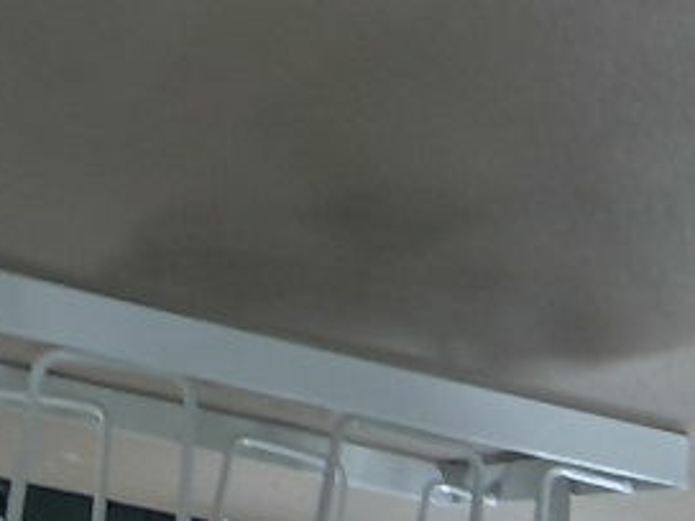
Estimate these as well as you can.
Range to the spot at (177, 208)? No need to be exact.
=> 9 inches.
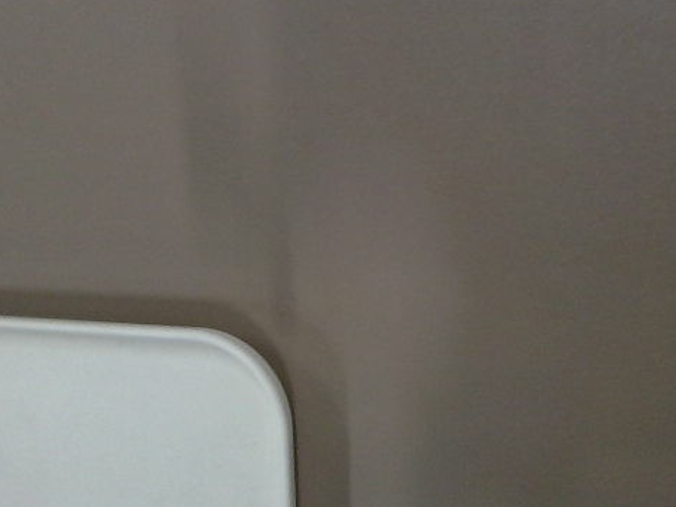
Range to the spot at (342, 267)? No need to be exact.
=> 9 inches.
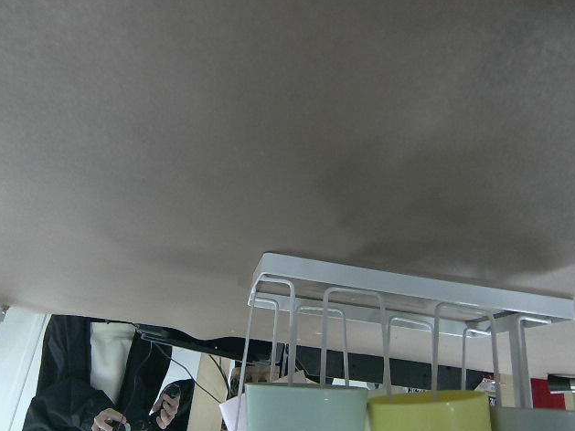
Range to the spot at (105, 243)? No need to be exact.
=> 12 inches.
